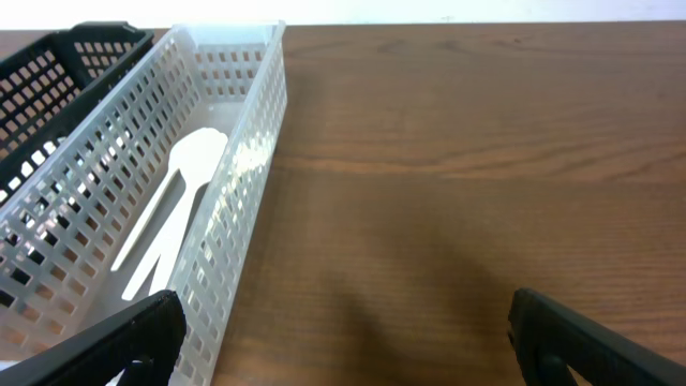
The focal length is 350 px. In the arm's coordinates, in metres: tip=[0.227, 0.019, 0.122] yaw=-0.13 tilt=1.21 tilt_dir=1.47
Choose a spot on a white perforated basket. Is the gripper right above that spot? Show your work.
White perforated basket: pixel (206, 82)
Going straight down, the gripper lands: below the image
Offset right in the image ≈ -0.161 m
Offset up in the image ≈ 0.321 m
Image right, in the arm's axes = (cos(yaw), sin(yaw)) = (cos(-0.13), sin(-0.13)) = (0.992, -0.130)
Image up, in the arm's axes = (-sin(yaw), cos(yaw)) = (0.130, 0.992)
Move = offset right × image right + offset up × image up = -0.161 × (0.992, -0.130) + 0.321 × (0.130, 0.992) = (-0.118, 0.339) m
Target = tip + move = (0.227, 0.019) + (-0.118, 0.339) = (0.109, 0.358) m
Distance to move = √((-0.118)² + 0.339²) = 0.359 m
Lined up (within 0.02 m)? 0.359 ≥ 0.02, so no
